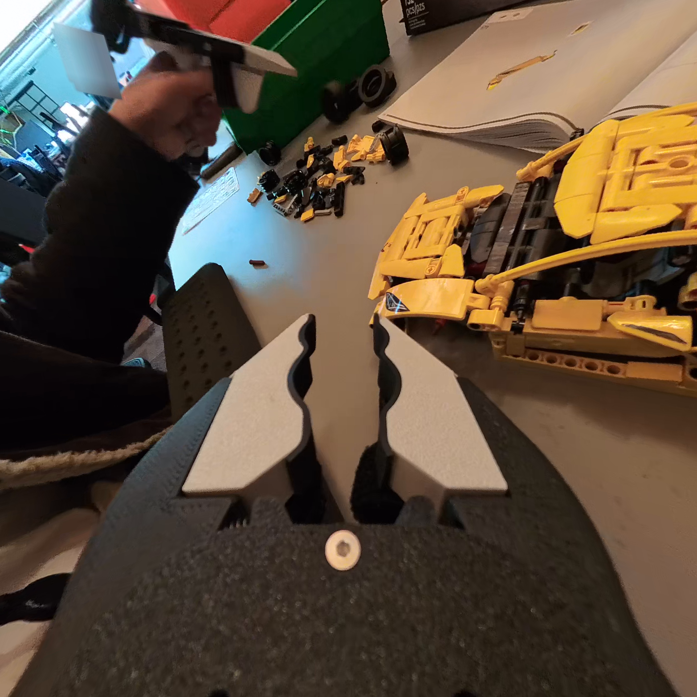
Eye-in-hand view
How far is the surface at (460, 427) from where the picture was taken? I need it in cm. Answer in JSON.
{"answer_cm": 7.7}

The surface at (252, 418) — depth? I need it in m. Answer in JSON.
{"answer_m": 0.080}

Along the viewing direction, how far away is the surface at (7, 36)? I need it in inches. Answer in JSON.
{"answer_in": 146.5}

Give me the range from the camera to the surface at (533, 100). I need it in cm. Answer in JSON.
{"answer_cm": 23.5}

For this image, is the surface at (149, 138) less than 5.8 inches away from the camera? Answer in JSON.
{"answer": false}

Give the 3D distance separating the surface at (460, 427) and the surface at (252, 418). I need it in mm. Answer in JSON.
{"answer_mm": 56}

